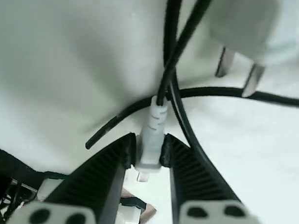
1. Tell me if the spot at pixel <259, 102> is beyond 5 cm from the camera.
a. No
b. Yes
b. Yes
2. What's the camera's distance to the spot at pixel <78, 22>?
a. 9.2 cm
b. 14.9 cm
a. 9.2 cm
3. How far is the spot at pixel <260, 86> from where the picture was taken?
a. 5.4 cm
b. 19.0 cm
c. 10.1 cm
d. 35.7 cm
c. 10.1 cm
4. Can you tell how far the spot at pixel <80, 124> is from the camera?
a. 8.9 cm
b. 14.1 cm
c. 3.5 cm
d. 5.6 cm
b. 14.1 cm
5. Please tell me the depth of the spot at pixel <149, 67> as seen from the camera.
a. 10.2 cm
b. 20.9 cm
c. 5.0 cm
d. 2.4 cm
a. 10.2 cm
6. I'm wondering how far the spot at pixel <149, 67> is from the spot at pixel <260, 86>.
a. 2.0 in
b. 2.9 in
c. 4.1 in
a. 2.0 in
